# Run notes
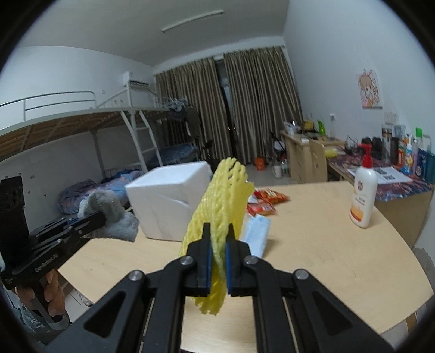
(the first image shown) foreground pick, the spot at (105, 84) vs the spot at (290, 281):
The spot at (290, 281)
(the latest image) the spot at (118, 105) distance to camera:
251 cm
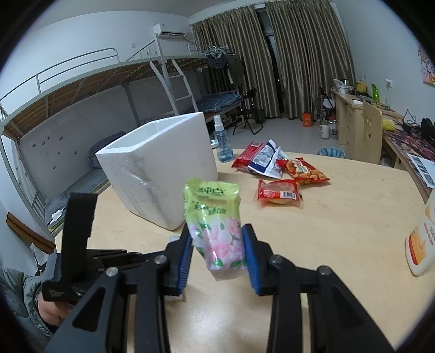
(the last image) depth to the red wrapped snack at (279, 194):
26 cm
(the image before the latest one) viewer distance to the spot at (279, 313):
4 cm
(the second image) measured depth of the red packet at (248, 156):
36 cm
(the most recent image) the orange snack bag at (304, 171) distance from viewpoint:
28 cm
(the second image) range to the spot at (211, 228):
9 cm
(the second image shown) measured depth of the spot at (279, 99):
304 cm
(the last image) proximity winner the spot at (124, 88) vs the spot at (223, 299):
The spot at (223, 299)
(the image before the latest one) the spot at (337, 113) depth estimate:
142 cm
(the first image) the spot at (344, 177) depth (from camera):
62 cm
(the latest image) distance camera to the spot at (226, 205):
10 cm
